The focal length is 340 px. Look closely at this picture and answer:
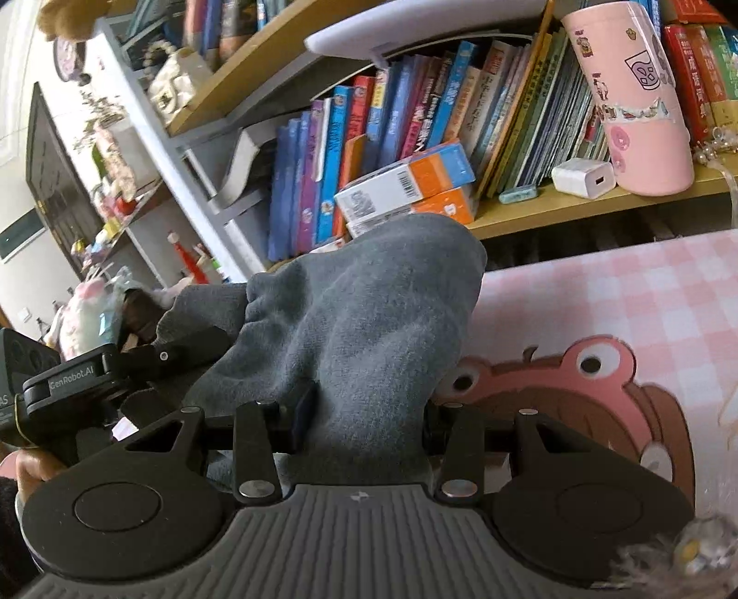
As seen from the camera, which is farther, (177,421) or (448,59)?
(448,59)

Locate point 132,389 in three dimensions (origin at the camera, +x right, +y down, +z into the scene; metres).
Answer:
(-0.119, 0.044, 0.152)

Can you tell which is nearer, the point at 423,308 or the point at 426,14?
the point at 423,308

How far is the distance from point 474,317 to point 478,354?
0.046 metres

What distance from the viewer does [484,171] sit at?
1.082ft

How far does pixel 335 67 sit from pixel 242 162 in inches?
7.50

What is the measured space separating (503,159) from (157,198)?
74.7 cm

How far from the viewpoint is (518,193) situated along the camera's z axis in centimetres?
31.3

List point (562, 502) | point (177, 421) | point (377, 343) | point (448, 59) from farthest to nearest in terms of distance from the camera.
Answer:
point (448, 59) > point (377, 343) > point (177, 421) > point (562, 502)

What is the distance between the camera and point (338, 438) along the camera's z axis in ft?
0.342

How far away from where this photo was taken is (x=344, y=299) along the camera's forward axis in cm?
13.9

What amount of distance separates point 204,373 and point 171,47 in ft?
1.582

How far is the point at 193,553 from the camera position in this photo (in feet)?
0.126

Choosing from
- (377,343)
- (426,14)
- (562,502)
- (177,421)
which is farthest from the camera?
(426,14)

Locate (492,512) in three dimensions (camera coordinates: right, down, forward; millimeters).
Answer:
(24, 36, 49)

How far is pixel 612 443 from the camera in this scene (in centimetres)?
12.7

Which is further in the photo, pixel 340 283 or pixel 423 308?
pixel 340 283

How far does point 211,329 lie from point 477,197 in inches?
11.57

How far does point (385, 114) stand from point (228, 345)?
32.1cm

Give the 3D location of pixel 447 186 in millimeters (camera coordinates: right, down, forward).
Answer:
(90, -120, 321)

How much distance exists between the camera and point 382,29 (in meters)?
0.218

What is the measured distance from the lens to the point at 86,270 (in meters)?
0.925

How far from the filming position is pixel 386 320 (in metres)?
0.124
